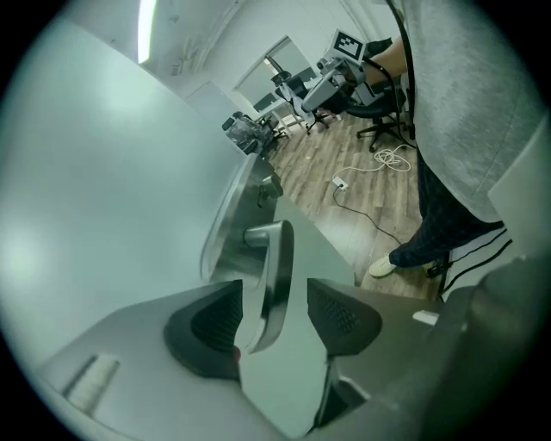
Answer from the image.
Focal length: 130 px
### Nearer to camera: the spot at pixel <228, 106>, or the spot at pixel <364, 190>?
the spot at pixel <364, 190>

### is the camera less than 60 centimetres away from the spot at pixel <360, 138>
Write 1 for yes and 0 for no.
0

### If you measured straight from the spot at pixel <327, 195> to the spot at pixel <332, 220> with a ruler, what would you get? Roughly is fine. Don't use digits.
thirty centimetres

